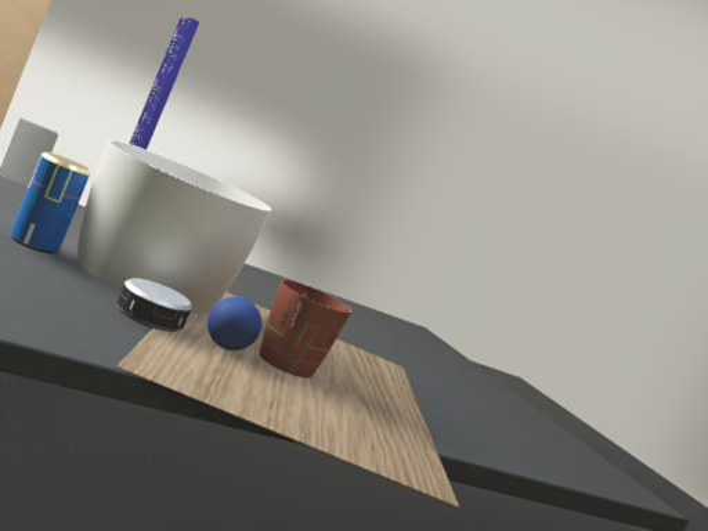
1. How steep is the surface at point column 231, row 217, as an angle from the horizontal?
89 deg.
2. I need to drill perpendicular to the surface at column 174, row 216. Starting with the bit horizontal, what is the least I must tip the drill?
3 deg.
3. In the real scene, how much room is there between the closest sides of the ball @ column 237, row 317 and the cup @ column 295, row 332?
0.6 inches.
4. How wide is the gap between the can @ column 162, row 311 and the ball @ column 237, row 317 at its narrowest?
0.9 inches.
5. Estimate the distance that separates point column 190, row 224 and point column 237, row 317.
5.8 inches.
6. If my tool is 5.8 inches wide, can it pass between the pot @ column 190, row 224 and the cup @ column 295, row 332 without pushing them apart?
No.
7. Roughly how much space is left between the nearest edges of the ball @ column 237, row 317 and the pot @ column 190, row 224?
2.8 inches.
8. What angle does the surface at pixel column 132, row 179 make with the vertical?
1 deg.
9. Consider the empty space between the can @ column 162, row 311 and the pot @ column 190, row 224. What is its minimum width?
0.9 inches.
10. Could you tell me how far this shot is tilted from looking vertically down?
84 deg.
